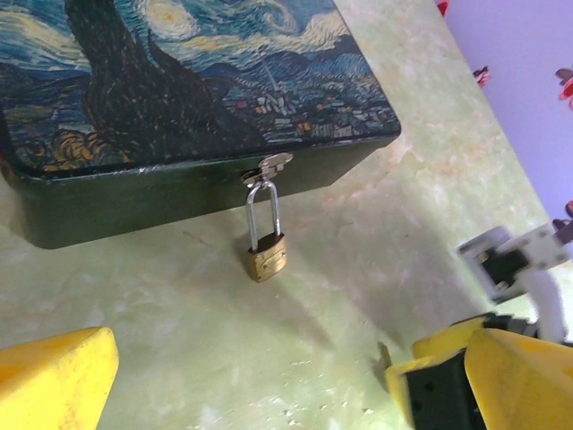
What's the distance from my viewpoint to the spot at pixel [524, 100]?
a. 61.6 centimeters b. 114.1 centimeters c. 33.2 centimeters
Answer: a
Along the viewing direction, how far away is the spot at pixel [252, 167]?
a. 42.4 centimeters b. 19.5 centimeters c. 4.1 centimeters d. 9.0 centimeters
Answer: b
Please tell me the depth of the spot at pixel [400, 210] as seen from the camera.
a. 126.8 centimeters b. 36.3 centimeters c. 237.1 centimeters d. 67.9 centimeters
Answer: b
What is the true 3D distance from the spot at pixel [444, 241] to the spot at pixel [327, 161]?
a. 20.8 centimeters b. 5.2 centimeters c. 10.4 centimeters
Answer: a
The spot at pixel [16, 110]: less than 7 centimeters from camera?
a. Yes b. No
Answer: b
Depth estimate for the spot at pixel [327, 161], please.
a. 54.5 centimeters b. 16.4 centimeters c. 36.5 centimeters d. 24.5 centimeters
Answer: d
